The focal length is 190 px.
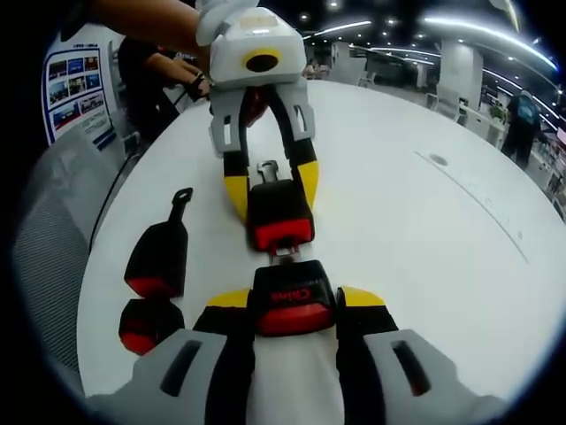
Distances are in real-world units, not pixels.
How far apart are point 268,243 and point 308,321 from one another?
0.071m

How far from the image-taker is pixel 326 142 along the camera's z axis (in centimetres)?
31.5

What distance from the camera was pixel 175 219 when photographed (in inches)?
7.38

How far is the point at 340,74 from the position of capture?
1226 millimetres

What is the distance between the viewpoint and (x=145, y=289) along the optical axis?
0.352 ft

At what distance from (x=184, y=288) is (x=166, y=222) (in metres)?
0.071

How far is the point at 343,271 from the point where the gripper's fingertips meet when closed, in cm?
4.5

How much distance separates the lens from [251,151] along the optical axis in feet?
1.011

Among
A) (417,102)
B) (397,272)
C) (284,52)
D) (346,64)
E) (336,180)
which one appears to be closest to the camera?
(284,52)

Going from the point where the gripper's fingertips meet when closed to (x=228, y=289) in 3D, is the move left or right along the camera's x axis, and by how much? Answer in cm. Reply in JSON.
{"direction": "left", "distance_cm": 5.1}

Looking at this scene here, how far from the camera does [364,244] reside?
0.511ft

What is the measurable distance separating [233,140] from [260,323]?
146 millimetres

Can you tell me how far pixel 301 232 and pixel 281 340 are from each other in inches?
3.29

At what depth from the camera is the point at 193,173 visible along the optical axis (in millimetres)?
276

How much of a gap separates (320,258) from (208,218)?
12.7 centimetres

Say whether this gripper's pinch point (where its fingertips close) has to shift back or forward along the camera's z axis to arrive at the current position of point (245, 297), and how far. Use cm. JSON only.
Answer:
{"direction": "back", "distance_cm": 3.2}

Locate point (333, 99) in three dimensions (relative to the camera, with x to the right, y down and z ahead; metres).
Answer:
(0.176, -0.429, 0.613)

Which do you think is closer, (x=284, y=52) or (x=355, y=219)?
(x=284, y=52)

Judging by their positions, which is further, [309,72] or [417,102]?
[309,72]

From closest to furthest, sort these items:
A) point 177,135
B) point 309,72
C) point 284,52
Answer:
point 284,52
point 177,135
point 309,72

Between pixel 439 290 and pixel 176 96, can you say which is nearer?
pixel 439 290

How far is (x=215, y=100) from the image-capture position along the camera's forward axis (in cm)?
13.8

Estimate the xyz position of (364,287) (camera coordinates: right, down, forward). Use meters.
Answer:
(0.059, 0.058, 0.126)

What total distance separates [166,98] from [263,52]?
112.1cm

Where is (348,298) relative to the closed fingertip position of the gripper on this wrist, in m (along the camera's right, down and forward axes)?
(0.030, -0.013, -0.034)

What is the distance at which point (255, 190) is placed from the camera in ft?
0.573

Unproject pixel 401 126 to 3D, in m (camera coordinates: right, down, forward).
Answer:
(0.299, -0.225, 0.393)
